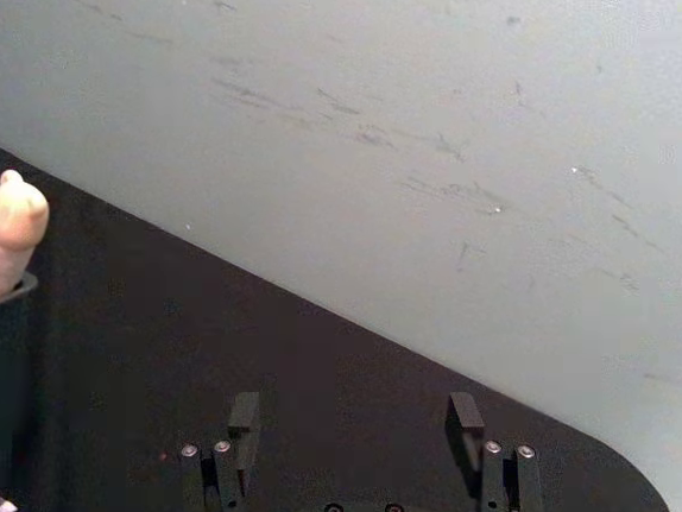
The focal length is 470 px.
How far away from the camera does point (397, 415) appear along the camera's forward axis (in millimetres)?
377

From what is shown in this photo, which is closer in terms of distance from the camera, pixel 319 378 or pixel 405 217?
pixel 319 378

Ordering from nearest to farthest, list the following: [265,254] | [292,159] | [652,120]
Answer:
[652,120]
[292,159]
[265,254]

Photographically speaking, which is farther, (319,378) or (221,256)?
(221,256)

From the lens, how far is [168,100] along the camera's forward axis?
16.95 inches

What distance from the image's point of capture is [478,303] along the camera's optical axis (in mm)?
417

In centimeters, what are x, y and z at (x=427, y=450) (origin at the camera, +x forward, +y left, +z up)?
(36.1, -6.7, -15.1)

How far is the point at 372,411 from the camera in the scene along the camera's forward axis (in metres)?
0.372

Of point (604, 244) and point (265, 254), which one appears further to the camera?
point (265, 254)

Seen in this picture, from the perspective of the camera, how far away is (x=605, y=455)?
0.414 metres

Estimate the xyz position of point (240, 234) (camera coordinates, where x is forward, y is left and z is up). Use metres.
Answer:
(0.459, 0.099, 0.021)

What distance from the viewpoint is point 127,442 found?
286 mm

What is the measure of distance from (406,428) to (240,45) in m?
0.345

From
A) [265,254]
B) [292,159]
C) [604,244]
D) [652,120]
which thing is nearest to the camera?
[652,120]

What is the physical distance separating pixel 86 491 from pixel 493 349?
0.334m

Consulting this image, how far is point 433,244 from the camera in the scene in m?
0.409

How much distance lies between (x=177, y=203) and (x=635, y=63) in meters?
0.402

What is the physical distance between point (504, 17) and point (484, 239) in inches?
6.63

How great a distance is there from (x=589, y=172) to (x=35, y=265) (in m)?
0.442

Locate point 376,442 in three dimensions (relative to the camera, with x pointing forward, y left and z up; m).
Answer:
(0.350, -0.026, -0.140)

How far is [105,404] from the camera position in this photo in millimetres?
300

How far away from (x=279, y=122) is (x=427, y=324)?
0.744 feet

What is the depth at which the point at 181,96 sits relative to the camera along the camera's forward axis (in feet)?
1.397
